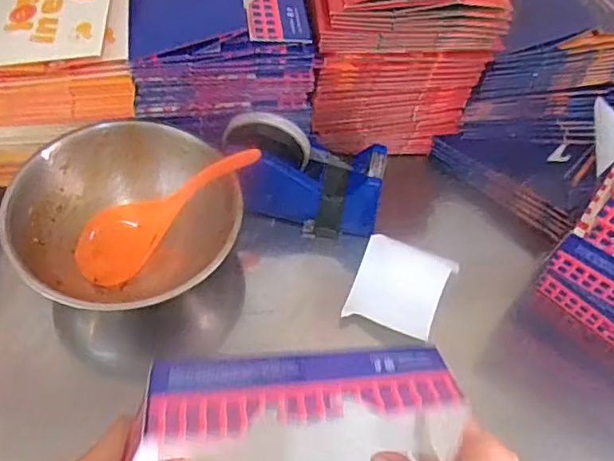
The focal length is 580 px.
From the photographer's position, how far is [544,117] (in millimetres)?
628

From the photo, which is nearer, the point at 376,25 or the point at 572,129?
the point at 376,25

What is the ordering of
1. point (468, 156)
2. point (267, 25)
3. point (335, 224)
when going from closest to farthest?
point (267, 25)
point (335, 224)
point (468, 156)

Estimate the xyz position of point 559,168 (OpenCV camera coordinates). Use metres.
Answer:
(0.263, -0.064, 0.611)

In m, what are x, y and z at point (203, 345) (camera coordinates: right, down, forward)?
(-0.106, 0.117, 0.592)

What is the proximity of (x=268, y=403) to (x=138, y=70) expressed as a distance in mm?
322

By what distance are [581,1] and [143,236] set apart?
0.481m

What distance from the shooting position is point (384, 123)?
1.992ft

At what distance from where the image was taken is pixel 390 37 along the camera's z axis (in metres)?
0.525

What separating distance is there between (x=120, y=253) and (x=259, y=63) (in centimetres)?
21.2

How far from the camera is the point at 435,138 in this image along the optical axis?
2.090 ft

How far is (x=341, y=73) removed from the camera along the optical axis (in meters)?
0.542

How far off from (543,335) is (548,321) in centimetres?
2.1

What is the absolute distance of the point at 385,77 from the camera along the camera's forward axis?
55.9 cm

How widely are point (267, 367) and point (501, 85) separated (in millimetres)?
407

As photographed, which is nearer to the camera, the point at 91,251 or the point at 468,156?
the point at 91,251

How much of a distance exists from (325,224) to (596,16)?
13.13 inches

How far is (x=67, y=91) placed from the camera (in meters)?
0.512

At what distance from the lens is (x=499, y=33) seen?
533 millimetres

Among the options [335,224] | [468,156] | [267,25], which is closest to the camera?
[267,25]

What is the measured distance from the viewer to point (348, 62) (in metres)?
0.536

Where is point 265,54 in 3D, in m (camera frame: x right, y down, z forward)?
(-0.037, -0.154, 0.512)
